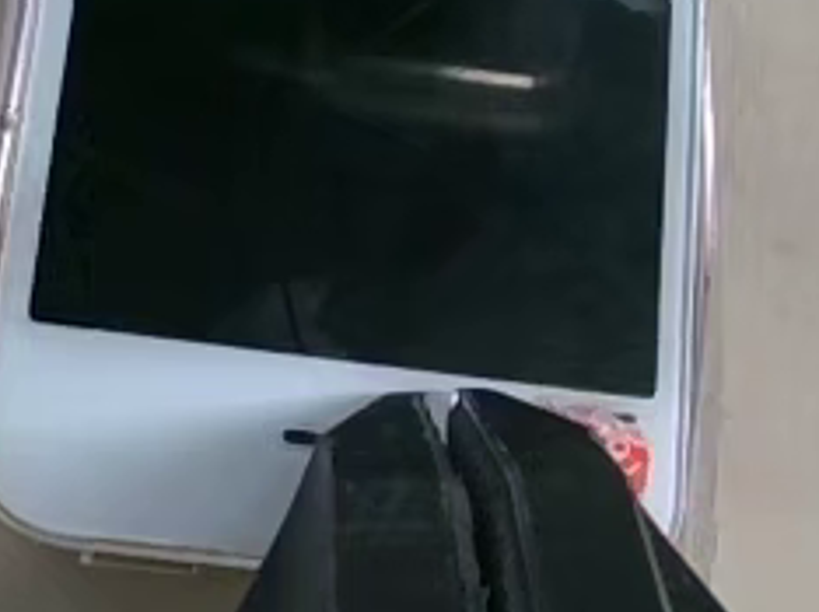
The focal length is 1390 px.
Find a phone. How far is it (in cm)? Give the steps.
Location: (362, 64)
Endpoints: (16, 53), (702, 62)
Size in pixels = √((702 − 16)² + (62 − 53)²) = 686 px
Real size ≈ 5.5 cm
Depth = focal length × real size / size in pixels = 1390 × 5.5 / 686 = 11.1 cm
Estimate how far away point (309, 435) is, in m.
0.102
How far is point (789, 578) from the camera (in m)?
0.107
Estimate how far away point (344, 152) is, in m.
0.105
